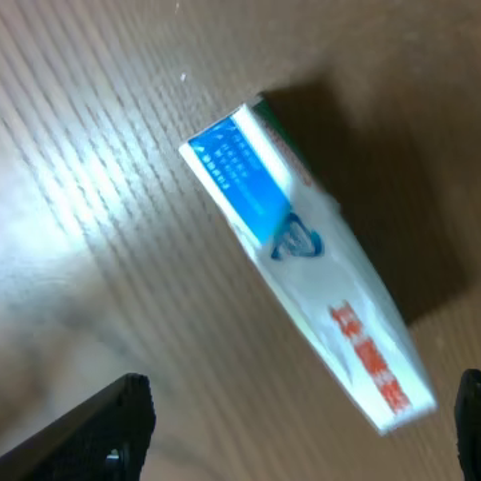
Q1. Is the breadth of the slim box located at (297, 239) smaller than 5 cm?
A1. yes

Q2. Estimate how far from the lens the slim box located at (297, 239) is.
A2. ~0.129 m

